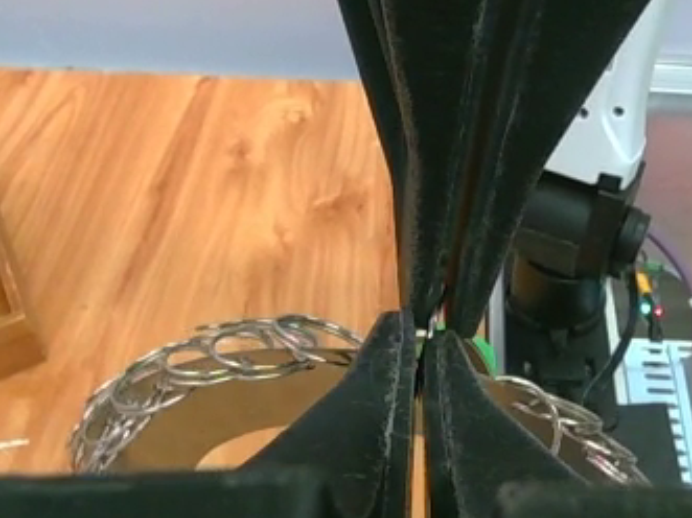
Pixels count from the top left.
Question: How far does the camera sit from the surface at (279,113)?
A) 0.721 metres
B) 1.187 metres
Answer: A) 0.721 metres

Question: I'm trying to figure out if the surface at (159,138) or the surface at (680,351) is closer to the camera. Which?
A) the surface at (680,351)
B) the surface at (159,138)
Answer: A) the surface at (680,351)

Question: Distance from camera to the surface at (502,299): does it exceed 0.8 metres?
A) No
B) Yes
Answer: A) No

